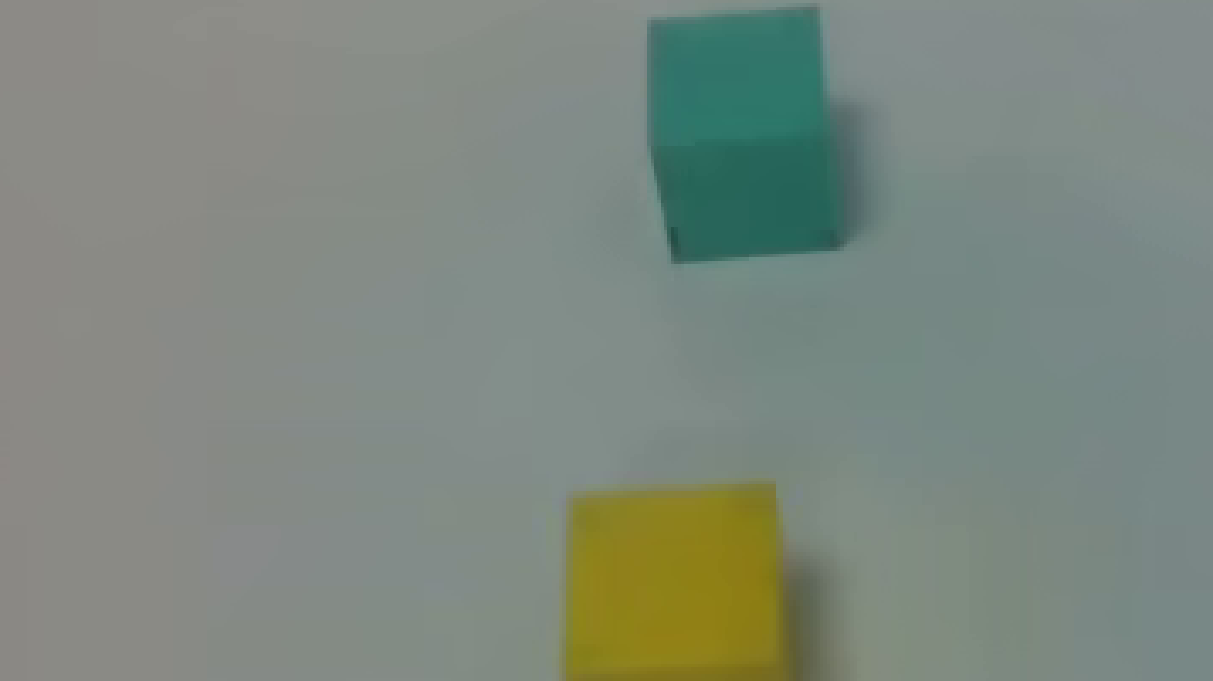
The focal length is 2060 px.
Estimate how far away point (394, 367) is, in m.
0.455
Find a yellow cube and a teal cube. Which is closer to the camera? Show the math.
Yellow cube: at (672, 608), depth ≈ 36.6 cm
Teal cube: at (740, 130), depth ≈ 43.2 cm
Compare the depths: 36.6 < 43.2
Answer: yellow cube
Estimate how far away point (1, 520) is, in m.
0.433
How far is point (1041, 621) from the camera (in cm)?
40.8
